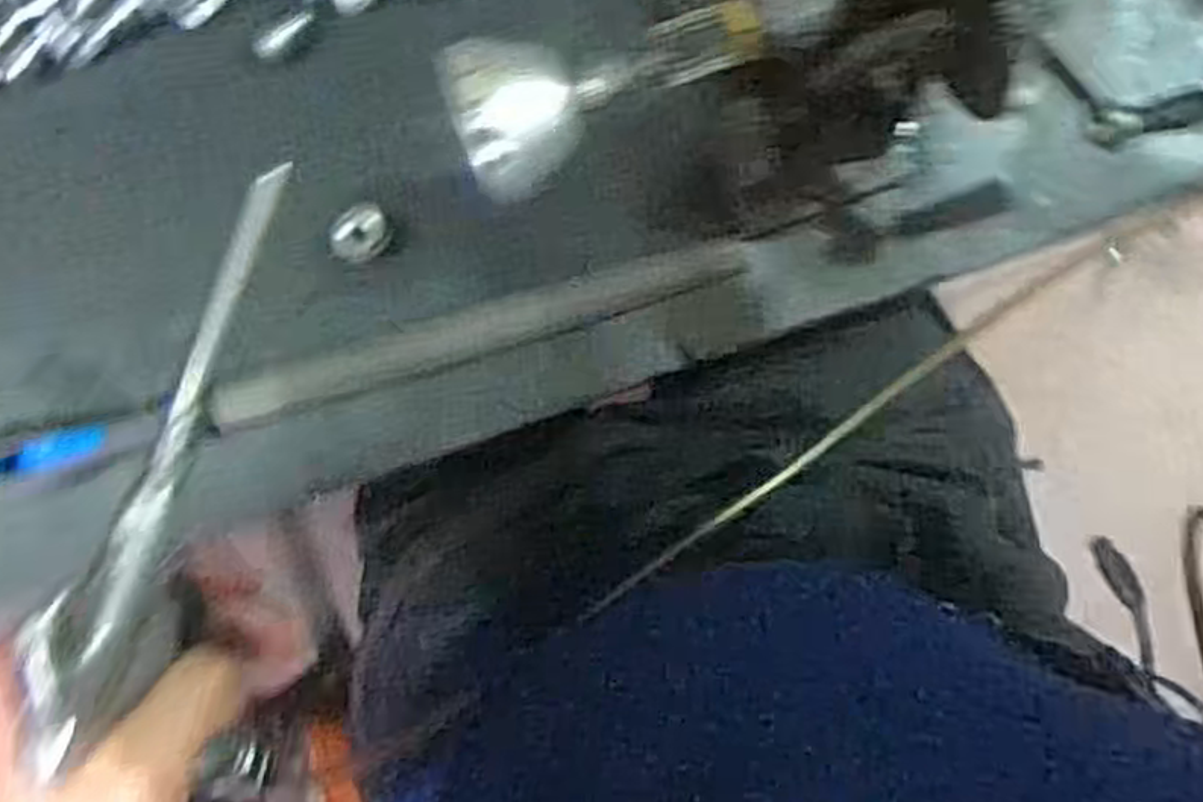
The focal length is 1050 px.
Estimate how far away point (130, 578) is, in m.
0.27
